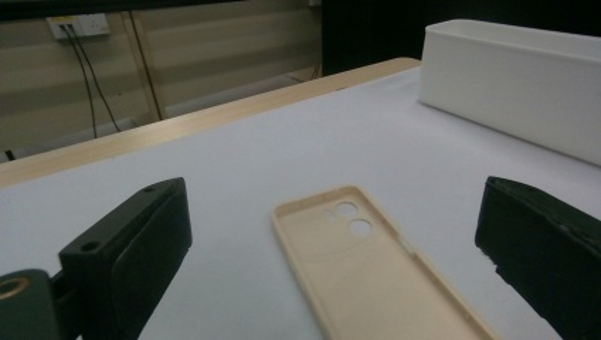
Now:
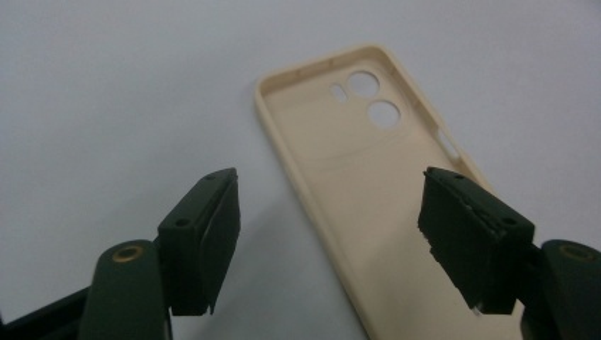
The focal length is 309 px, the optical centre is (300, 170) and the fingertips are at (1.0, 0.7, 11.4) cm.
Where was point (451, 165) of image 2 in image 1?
[410, 258]
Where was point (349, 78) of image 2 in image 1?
[336, 206]
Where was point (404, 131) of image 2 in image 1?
[375, 237]
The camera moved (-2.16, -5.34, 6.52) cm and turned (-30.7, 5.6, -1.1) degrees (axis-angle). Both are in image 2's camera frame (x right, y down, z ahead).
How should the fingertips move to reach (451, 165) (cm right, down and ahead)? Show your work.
In image 1: (410, 258)
Lens distortion: small
Corrected for the turn = (410, 258) rotated by (30.7, -5.6, 1.1) degrees = (376, 90)
Shift in x = 376 - 451 = -75 px
Pixels from centre = 376 - 300 = 76 px
Depth = (focal length × move right - pixels from centre × move ahead) / shift = (309 × (-2.16) - 76 × 6.52) / (-75) = (-667.44 - 495.52) / (-75) = -1162.96 / (-75) = 15.5 cm
Right of the camera = (x - centre x) × depth / focal length = (451 - 300) × 15.5 / 309 = 7.6 cm
Down from the camera = (y - centre y) × depth / focal length = (165 - 170) × 15.5 / 309 = -0.3 cm
From the fingertips = (right, down, depth) - fingertips = (7.6, -0.3, 15.5) - (1.0, 0.7, 11.4) = (6.6, -1.0, 4.1) cm
Between the fingers? no
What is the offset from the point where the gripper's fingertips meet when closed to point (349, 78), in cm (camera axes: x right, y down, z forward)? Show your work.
In image 1: (336, 206)
Lens distortion: small
Corrected for the turn = (336, 206) rotated by (30.7, -5.6, 1.1) degrees = (308, 33)
Shift in y = 33 - 78 = -45 px
Pixels from centre = 33 - 170 = -137 px
Depth = (focal length × move down - pixels from centre × move ahead) / shift = (309 × (-5.34) - (-137) × 6.52) / (-45) = (-1650.06 - (-893.24)) / (-45) = -756.82 / (-45) = 16.8 cm
Right of the camera = (x - centre x) × depth / focal length = (349 - 300) × 16.8 / 309 = 2.7 cm
Down from the camera = (y - centre y) × depth / focal length = (78 - 170) × 16.8 / 309 = -5.0 cm
From the fingertips = (right, down, depth) - fingertips = (2.7, -5.0, 16.8) - (1.0, 0.7, 11.4) = (1.7, -5.7, 5.4) cm
Between the fingers? no
